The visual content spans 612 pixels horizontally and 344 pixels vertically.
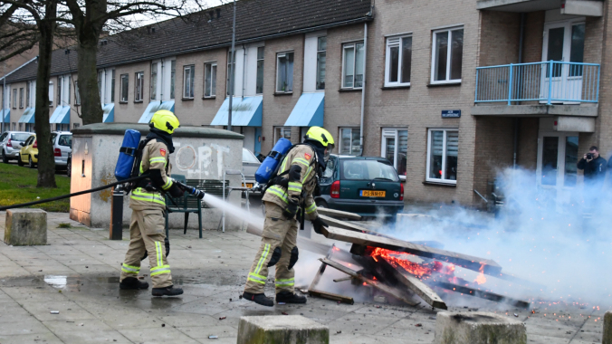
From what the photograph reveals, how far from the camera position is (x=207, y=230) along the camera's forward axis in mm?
13536

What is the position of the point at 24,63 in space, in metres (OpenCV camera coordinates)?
(-27.28, -10.50, 70.25)

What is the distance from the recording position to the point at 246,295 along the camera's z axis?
7.39 meters

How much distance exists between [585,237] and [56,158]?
2514 cm

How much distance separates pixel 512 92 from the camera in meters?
22.2

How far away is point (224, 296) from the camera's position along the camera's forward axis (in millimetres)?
7835

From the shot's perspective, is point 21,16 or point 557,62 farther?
point 21,16

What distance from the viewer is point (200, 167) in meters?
13.2

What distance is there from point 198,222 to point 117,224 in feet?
5.32

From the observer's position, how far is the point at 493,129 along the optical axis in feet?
76.0

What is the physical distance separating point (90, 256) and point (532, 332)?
19.5 feet

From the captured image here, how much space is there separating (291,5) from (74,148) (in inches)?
807

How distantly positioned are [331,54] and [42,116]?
1254cm

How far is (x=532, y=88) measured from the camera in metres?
21.5

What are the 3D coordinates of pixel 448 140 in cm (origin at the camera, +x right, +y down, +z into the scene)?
(468, -103, 2417)

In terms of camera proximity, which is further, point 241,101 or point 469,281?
point 241,101

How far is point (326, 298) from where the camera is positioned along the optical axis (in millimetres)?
7949

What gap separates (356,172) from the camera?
16.4m

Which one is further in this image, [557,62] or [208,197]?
[557,62]

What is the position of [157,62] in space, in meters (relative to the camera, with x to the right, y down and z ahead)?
(-8.65, -6.34, 42.27)

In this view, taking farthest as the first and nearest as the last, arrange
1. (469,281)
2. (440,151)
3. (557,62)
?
1. (440,151)
2. (557,62)
3. (469,281)

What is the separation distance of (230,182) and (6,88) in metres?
62.5

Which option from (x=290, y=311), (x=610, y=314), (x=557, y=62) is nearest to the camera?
(x=610, y=314)
